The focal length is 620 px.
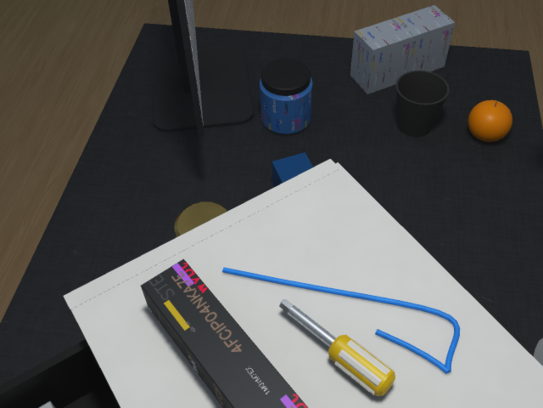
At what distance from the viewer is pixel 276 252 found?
0.561 metres

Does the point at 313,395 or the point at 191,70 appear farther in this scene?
the point at 191,70

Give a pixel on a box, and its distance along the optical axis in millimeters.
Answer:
[400, 48], 1022 millimeters

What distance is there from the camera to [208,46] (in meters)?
1.150

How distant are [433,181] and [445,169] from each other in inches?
1.26

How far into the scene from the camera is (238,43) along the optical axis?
3.780ft

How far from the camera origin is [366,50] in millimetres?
1017

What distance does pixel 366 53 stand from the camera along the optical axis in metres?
1.021

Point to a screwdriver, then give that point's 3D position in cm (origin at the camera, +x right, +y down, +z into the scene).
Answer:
(349,354), at (5.9, 11.5, 47.1)

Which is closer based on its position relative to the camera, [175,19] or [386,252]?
[386,252]

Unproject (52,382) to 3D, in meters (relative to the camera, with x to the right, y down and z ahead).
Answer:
(-0.196, 0.159, 0.551)

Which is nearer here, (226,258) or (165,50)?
(226,258)

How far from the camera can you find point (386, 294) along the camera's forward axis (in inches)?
20.87

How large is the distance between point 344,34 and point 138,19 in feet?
2.626

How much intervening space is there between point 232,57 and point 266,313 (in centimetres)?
70.7

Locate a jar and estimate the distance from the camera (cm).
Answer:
(286, 95), 94.5 cm

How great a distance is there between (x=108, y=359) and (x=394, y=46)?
72.4 cm

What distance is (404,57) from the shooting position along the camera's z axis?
1042 mm

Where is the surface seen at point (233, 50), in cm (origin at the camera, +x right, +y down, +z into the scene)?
(-7.0, -28.3, 114.0)

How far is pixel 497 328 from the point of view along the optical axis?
50.7cm
